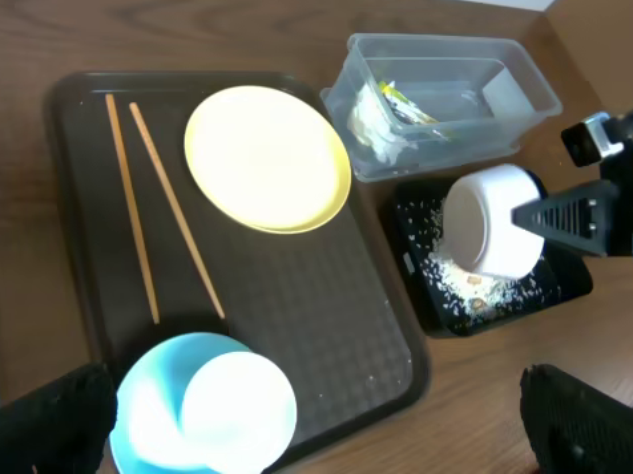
Horizontally in the image, is the light blue bowl at (150, 452) on the left or the right of the round yellow plate at (266, 156)?
A) right
B) left
B
Given the location of the thin wooden chopstick at (133, 106), what camera-frame translation (left/right, up/down, forward/back) would bring the round yellow plate at (266, 156) to it?
A) left 5 in / down 2 in / back 2 in
B) right 5 in / up 2 in / back 2 in
C) left 5 in / up 2 in / back 2 in
D) right 5 in / down 2 in / back 2 in
C
To get to the light blue bowl at (150, 452), which way along the depth axis does the round yellow plate at (266, 156) move, closer to the camera or farther from it?
A) closer
B) farther
A
Based on the photo, is the round yellow plate at (266, 156) narrow enough to grip with fingers that open to 10 in?
A) Yes
B) No
A
In the image, is the light blue bowl at (150, 452) down or up with respect to the round yellow plate at (266, 156)?
A) up
B) down
B
